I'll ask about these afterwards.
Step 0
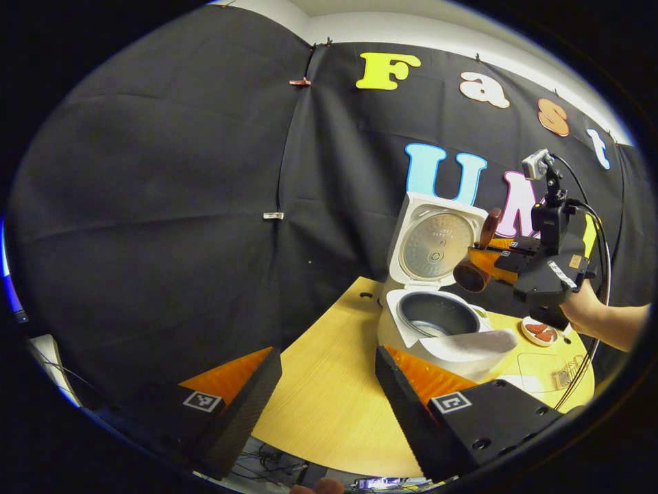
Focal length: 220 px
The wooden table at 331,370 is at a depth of 40.6 cm.
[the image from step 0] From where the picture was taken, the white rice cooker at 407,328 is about 38.0 cm away.
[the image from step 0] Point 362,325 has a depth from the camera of 59.5 cm.
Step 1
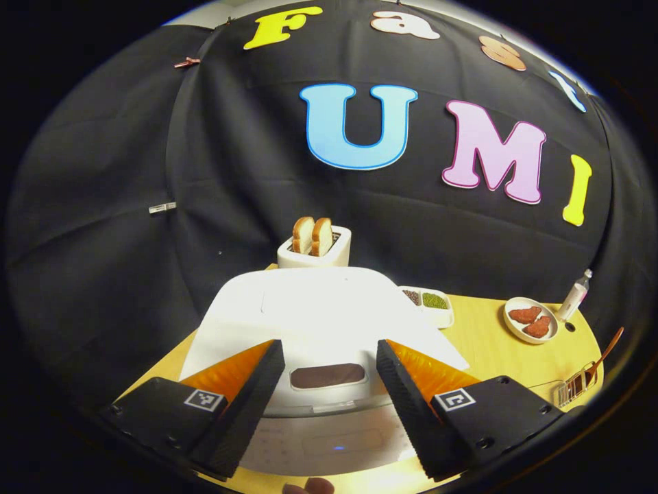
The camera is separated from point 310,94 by 48.7 cm.
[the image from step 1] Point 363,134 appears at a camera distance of 51.6 cm.
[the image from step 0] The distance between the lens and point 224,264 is 73.4 cm.
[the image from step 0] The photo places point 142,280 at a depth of 44.6 cm.
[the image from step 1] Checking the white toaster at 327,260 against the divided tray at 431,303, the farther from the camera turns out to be the divided tray.
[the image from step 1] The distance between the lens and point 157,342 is 59.6 cm.
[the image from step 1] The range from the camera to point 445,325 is 41.5 cm.
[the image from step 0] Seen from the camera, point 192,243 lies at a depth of 59.4 cm.
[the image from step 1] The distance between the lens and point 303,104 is 50.8 cm.
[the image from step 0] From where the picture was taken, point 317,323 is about 58.7 cm away.
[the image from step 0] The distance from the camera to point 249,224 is 80.3 cm.
